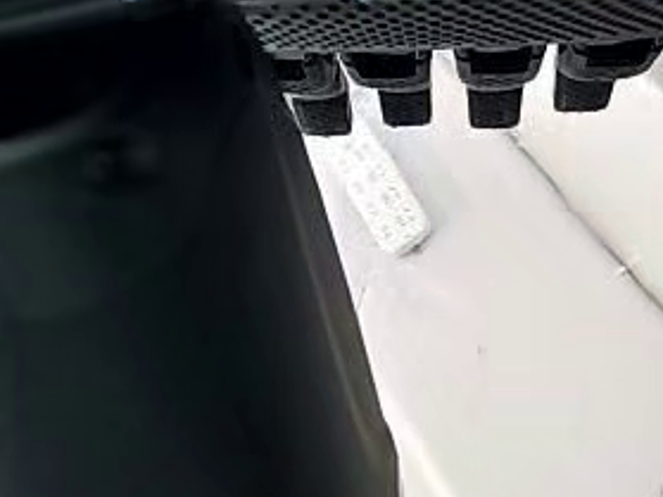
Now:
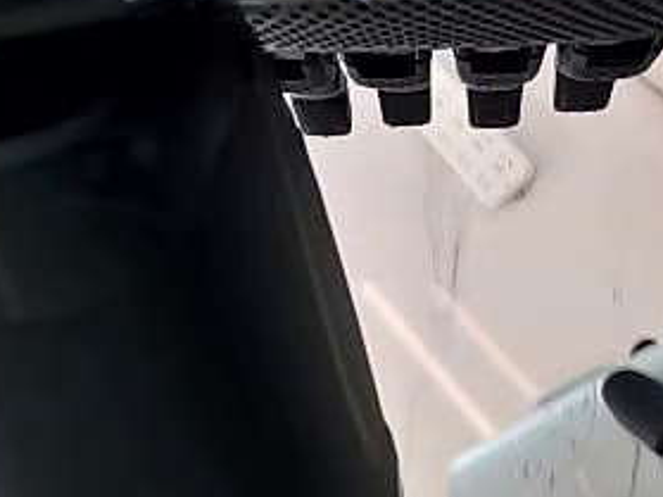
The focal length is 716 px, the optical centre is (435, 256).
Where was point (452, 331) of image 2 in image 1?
hidden
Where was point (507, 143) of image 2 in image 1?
[411, 198]
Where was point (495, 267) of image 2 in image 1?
[374, 312]
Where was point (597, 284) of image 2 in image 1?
[463, 339]
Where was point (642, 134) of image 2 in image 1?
[524, 208]
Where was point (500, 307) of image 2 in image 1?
[371, 351]
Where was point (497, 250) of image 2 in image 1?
[379, 297]
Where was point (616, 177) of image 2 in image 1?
[495, 243]
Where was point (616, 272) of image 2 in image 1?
[481, 330]
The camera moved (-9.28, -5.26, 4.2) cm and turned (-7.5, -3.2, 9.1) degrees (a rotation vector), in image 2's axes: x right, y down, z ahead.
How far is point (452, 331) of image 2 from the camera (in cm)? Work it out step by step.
In image 1: hidden, so can't triangulate
Estimated depth ~ 85.6 cm
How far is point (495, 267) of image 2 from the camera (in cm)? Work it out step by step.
In image 1: (374, 312)
Lens distortion: small
Without the rotation = (374, 312) rotated by (7.5, 3.2, -9.1) degrees = (416, 224)
Parallax in x = 416 - 495 = -79 px
Pixels from centre = 416 - 435 = -19 px
Depth = (focal length * move right - pixels from centre * move ahead) / parallax = (716 * (-9.28) - (-19) * 4.2) / (-79) = (-6644.48 - (-79.8)) / (-79) = -6564.68 / (-79) = 83.1 cm
